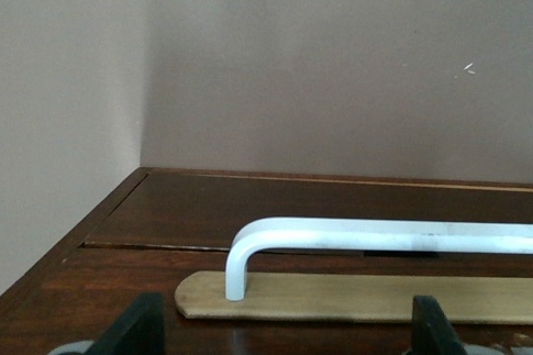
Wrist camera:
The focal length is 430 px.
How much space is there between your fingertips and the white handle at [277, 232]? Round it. About 0.03 meters
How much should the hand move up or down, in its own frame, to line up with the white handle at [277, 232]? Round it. Up 0.03 meters
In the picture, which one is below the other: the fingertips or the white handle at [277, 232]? The fingertips
